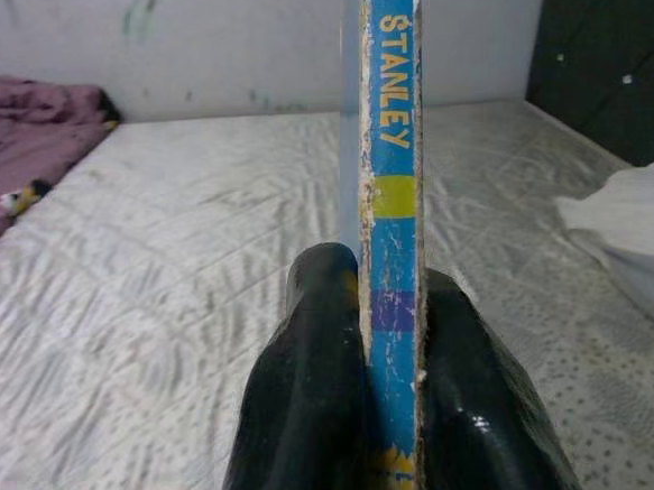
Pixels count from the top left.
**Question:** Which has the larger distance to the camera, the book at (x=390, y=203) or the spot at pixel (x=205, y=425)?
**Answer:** spot at pixel (x=205, y=425)

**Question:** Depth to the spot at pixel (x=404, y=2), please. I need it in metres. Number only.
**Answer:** 0.074

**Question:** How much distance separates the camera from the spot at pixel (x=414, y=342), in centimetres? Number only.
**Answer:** 6.3

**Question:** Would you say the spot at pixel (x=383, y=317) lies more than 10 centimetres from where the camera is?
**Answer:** nope

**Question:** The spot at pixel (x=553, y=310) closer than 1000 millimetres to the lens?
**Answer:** yep

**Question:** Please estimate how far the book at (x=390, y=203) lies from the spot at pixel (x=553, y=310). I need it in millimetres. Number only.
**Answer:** 648

